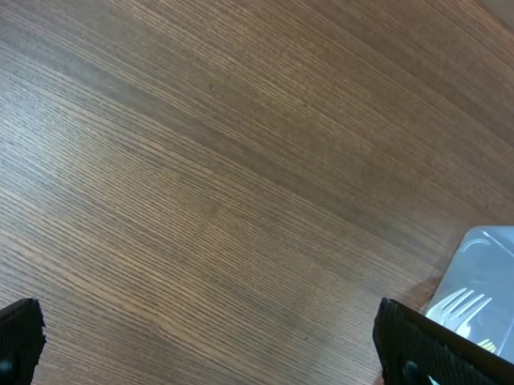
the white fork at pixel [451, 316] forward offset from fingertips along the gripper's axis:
15 centimeters
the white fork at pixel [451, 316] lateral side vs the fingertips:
right
